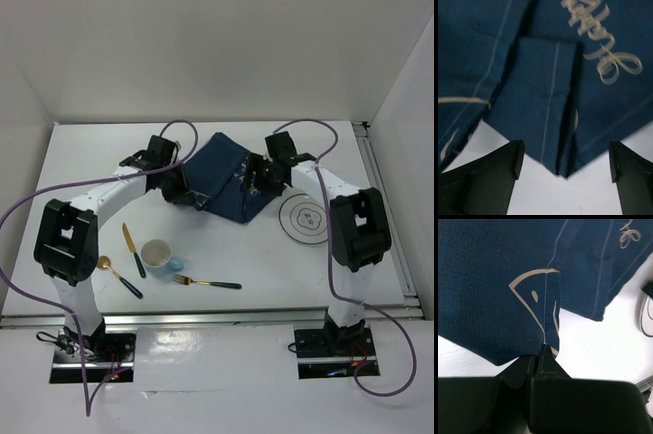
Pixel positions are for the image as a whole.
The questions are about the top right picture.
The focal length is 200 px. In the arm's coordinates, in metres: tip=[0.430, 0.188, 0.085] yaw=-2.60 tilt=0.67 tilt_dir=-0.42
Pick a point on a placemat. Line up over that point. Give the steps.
Placemat: at (634, 30)
Spot straight below the gripper: (593, 119)
Error right in the picture ≈ 0.033 m
Error up in the picture ≈ 0.083 m
Picture right, in the arm's axes = (cos(yaw), sin(yaw)) = (cos(-2.60), sin(-2.60)) = (-0.857, -0.516)
Picture up, in the arm's axes = (-sin(yaw), cos(yaw)) = (0.516, -0.857)
Move = error right × picture right + error up × picture up = 0.033 × (-0.857, -0.516) + 0.083 × (0.516, -0.857) = (0.015, -0.088) m
Goal = tip + move = (0.430, 0.188) + (0.015, -0.088) = (0.445, 0.100) m
Distance to move = √(0.015² + (-0.088)²) = 0.089 m
Lined up before moving (within 0.02 m)? 0.089 ≥ 0.02, so no
